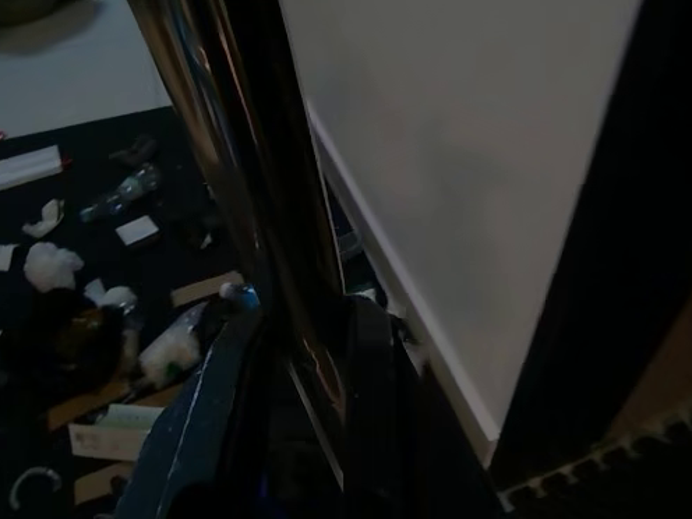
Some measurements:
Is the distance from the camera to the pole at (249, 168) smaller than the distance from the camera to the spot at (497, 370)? yes
